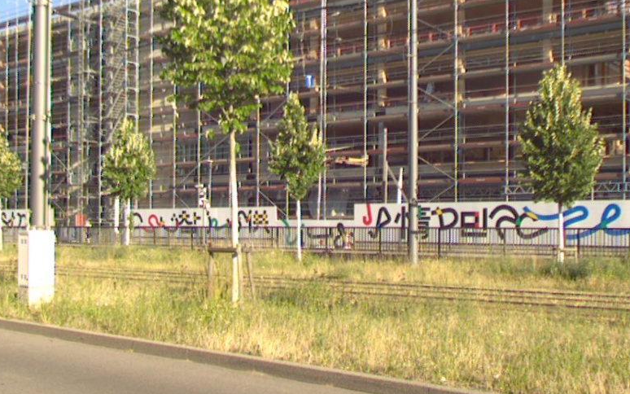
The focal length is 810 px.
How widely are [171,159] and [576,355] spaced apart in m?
56.9

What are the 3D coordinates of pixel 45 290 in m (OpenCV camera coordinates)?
(-4.29, 1.44, 12.65)

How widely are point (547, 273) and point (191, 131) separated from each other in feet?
137

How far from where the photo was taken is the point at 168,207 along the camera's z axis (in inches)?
2489

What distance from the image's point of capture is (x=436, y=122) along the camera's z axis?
172 feet

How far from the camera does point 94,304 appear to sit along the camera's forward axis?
12.1 metres

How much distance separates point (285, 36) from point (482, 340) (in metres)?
5.64

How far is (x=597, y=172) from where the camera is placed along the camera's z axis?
24622 mm

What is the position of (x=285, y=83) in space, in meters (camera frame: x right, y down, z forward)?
(-0.48, -1.70, 12.53)

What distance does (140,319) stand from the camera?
10265 millimetres

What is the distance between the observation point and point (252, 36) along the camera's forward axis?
39.6ft

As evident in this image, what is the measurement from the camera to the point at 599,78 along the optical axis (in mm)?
49552

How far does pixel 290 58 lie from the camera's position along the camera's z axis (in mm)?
13051

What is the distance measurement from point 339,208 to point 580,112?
2984cm

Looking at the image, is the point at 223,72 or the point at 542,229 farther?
the point at 542,229

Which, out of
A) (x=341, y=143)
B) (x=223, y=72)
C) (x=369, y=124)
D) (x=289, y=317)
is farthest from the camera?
(x=341, y=143)

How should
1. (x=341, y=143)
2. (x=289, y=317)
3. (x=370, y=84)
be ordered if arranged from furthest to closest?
(x=341, y=143) > (x=370, y=84) > (x=289, y=317)

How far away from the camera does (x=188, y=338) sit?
9.27 m

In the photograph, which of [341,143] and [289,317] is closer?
[289,317]

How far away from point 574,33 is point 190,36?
37514 millimetres

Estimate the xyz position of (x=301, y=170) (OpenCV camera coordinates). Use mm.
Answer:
(-530, -964, 30344)

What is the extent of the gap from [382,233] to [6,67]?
46.2 m

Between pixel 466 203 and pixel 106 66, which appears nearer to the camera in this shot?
pixel 466 203
